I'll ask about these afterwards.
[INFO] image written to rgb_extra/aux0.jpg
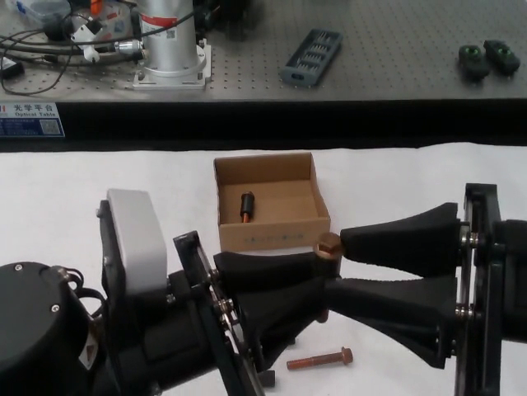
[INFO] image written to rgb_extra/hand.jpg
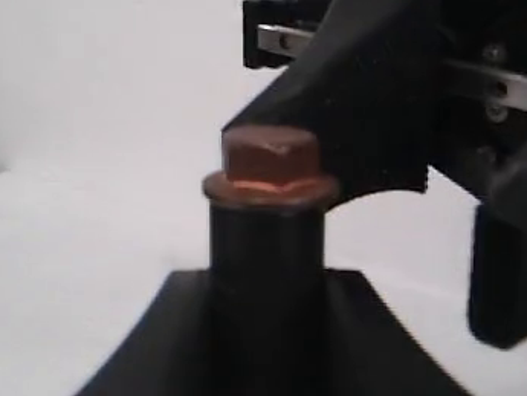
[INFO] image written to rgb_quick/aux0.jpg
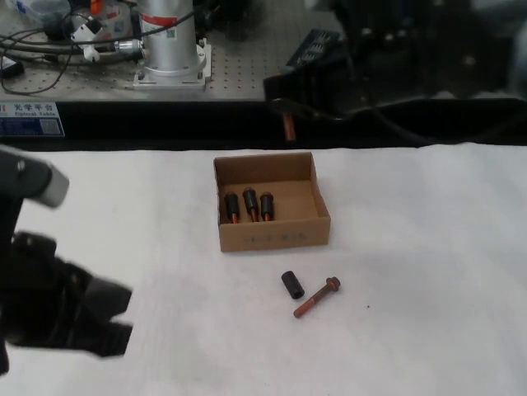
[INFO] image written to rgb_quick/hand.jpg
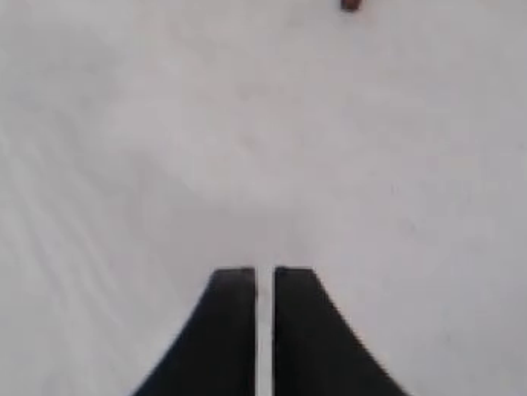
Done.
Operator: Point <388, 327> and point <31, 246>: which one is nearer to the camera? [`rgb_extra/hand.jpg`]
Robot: Point <388, 327>, I think.
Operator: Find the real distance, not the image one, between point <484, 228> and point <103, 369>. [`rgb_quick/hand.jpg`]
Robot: My estimate is 19.4 centimeters.
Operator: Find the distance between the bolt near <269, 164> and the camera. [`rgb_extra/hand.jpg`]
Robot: 10.7 centimeters, roughly.
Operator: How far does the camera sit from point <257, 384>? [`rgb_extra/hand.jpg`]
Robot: 10.9 centimeters, roughly.
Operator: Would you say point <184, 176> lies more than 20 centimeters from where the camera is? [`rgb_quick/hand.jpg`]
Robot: Yes
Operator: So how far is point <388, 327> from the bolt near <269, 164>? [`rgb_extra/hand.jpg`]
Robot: About 2.7 centimeters.
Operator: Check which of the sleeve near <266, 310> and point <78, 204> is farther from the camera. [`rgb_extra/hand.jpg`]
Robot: Point <78, 204>, it's more distant.
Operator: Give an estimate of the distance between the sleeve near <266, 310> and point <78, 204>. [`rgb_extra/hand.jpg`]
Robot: About 73.9 centimeters.
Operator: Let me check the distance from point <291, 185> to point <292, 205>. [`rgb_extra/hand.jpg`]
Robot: Roughly 0.4 centimeters.
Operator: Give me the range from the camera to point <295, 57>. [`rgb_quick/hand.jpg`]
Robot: That's 39.4 centimeters.
